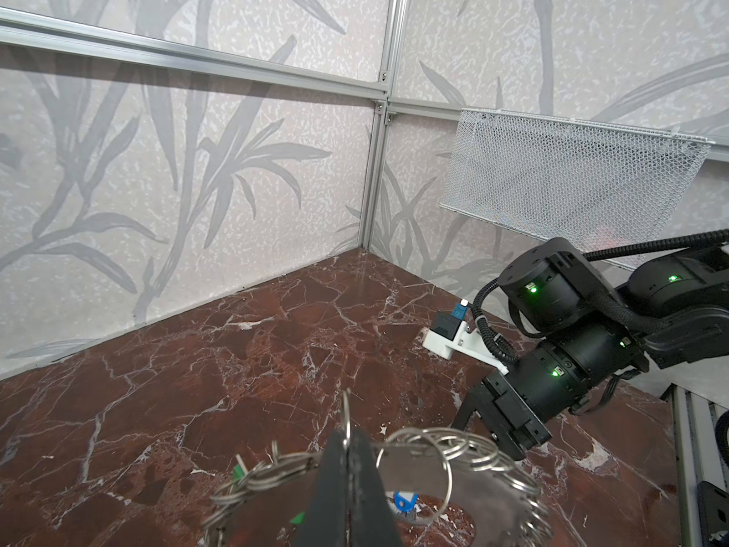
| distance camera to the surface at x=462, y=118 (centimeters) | 63.1 |
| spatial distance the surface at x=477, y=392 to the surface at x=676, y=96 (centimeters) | 55.2 |
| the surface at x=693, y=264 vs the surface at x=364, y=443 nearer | surface at x=364, y=443 |
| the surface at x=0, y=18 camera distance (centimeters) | 29.1 |
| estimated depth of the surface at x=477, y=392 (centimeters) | 30.7 |
